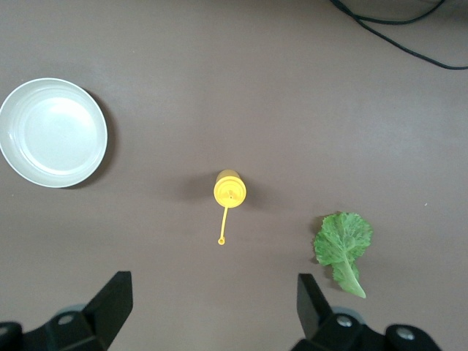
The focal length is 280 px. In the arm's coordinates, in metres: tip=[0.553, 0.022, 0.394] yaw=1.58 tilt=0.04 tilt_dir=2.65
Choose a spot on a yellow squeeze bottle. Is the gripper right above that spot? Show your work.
Yellow squeeze bottle: pixel (229, 187)
Going straight down, the gripper lands at: (223, 204)
Offset right in the image ≈ 0.010 m
Offset up in the image ≈ 0.025 m
Image right, in the arm's axes = (cos(yaw), sin(yaw)) = (cos(1.58), sin(1.58)) = (-0.009, 1.000)
Image up, in the arm's axes = (-sin(yaw), cos(yaw)) = (-1.000, -0.009)
Move = offset right × image right + offset up × image up = 0.010 × (-0.009, 1.000) + 0.025 × (-1.000, -0.009) = (-0.025, 0.010) m
Target = tip + move = (0.553, 0.022) + (-0.025, 0.010) = (0.528, 0.032) m
Length of the move = √((-0.025)² + 0.010²) = 0.027 m
Lined up (within 0.02 m)? 0.027 ≥ 0.02, so no
